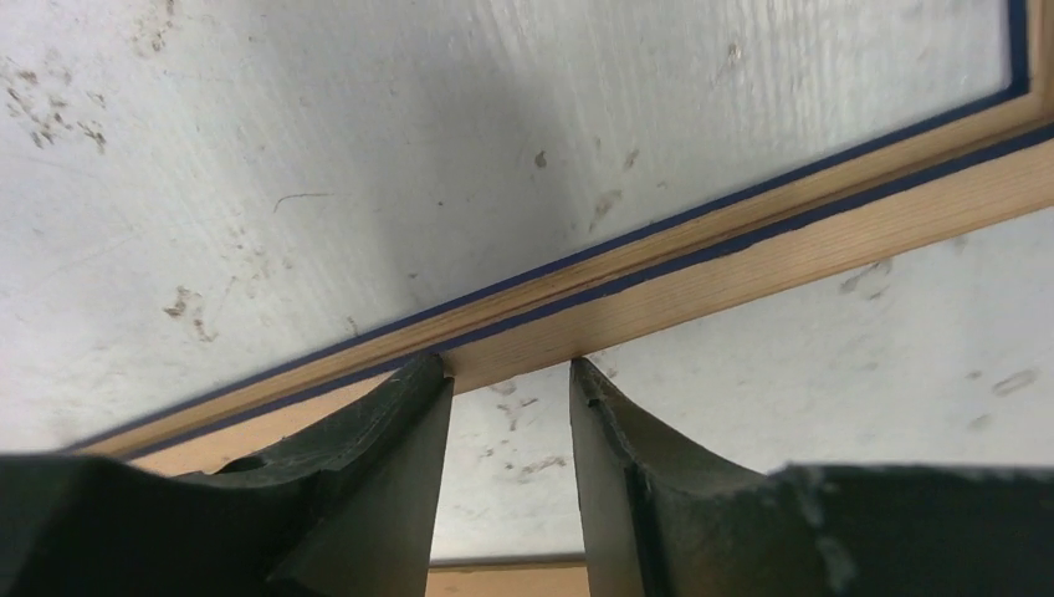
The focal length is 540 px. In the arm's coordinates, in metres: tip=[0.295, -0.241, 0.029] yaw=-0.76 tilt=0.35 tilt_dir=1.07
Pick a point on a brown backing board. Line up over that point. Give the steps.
Brown backing board: pixel (605, 322)
Spot straight below the gripper: (513, 331)
Gap right in the picture ≈ 0.028 m
Gap up in the picture ≈ 0.004 m
Picture right, in the arm's axes = (cos(yaw), sin(yaw)) = (cos(-0.76), sin(-0.76)) = (0.725, -0.689)
Picture up, in the arm's axes = (-sin(yaw), cos(yaw)) = (0.689, 0.725)
Move = gap right * picture right + gap up * picture up = 0.028 * (0.725, -0.689) + 0.004 * (0.689, 0.725) = (0.023, -0.016) m
Goal = tip + move = (0.295, -0.241) + (0.023, -0.016) = (0.318, -0.257) m
Length of the move = sqrt(0.023^2 + (-0.016)^2) = 0.028 m
Lined up to begin with (within 0.02 m)? 0.028 >= 0.02, so no
